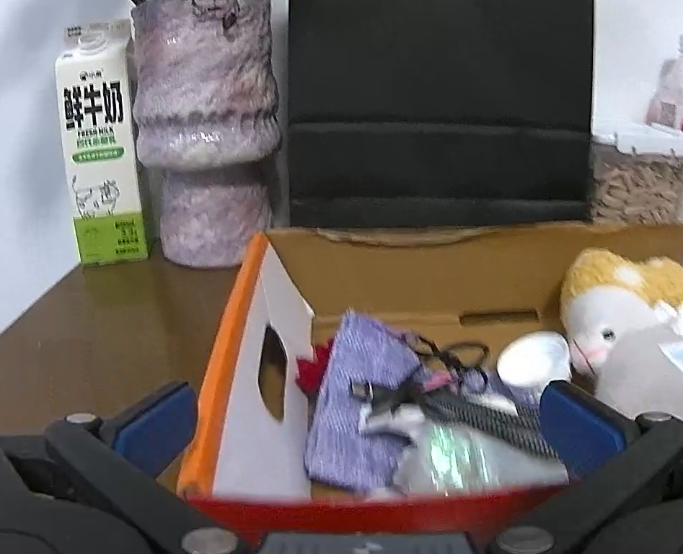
Question: Taking the spot at pixel column 264, row 351 as the closer one, how much farther is the spot at pixel column 634, row 177? Use a full sentence.
Answer: The front-to-back separation from the spot at pixel column 264, row 351 back to the spot at pixel column 634, row 177 is 17.3 cm.

Question: Find the distance between the spot at pixel column 438, row 94 and the camera. Use a full sentence.
Answer: From the lens, the spot at pixel column 438, row 94 is about 41.6 cm away.

Question: The spot at pixel column 489, row 376 is how far from the spot at pixel column 634, row 177? Use a full sentence.
Answer: The real-world distance between the spot at pixel column 634, row 177 and the spot at pixel column 489, row 376 is approximately 27.3 cm.

Question: Compute the norm of the vector from the spot at pixel column 264, row 351 to the spot at pixel column 17, row 119. Use a full sentence.
Answer: The distance from the spot at pixel column 264, row 351 to the spot at pixel column 17, row 119 is 51.8 cm.

Question: Say the depth of the spot at pixel column 345, row 451. Use a full sentence.
Answer: From the viewpoint of this photo, the spot at pixel column 345, row 451 is 22.6 cm away.

Question: Report the depth value at the spot at pixel column 17, row 119. Use a full sentence.
Answer: The spot at pixel column 17, row 119 appears at a camera distance of 55.2 cm.

Question: Looking at this photo, what's the depth of the spot at pixel column 663, row 465? Use a full sentence.
Answer: From where the picture was taken, the spot at pixel column 663, row 465 is about 7.3 cm away.

Question: Find the distance between the spot at pixel column 345, row 451 and the spot at pixel column 438, row 94. Use a full sentence.
Answer: Measured in 3D, the distance from the spot at pixel column 345, row 451 to the spot at pixel column 438, row 94 is 30.3 cm.

